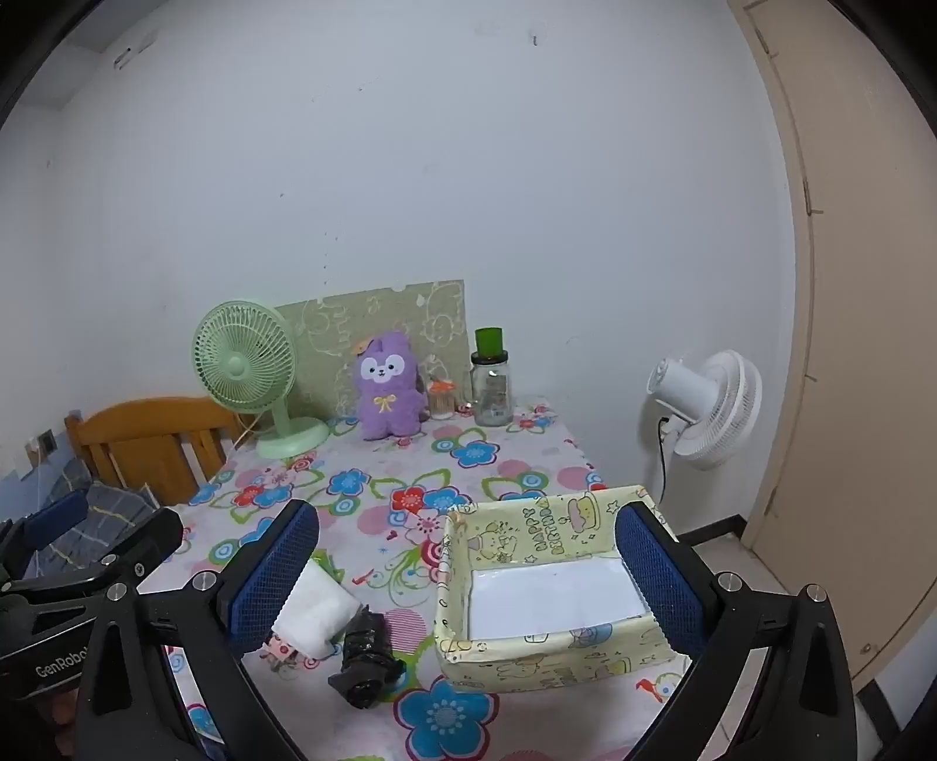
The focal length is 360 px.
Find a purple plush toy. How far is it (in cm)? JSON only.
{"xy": [392, 405], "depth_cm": 68.6}
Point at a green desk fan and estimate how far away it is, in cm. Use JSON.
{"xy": [242, 345], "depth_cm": 53.0}
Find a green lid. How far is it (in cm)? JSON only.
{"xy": [489, 339], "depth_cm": 65.8}
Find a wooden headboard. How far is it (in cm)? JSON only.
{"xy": [161, 421], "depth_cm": 75.3}
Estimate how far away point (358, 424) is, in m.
0.779
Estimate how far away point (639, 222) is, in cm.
71.1
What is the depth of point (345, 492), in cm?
53.5
